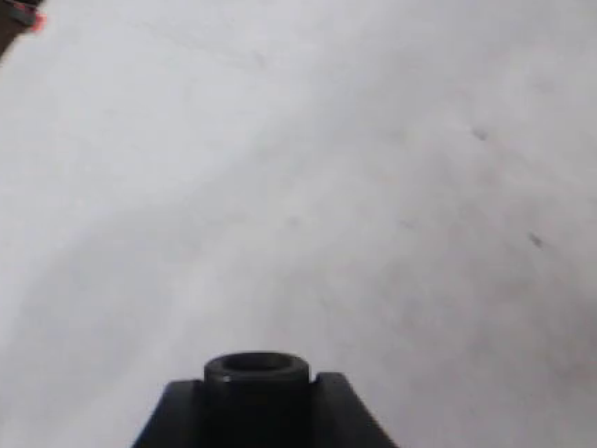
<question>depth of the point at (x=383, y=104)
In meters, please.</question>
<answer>about 0.309 meters</answer>
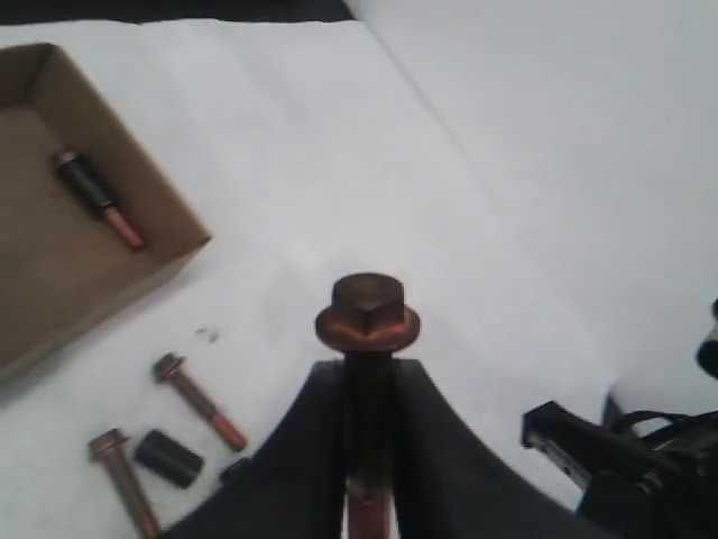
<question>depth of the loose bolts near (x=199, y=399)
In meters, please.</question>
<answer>about 0.365 meters</answer>
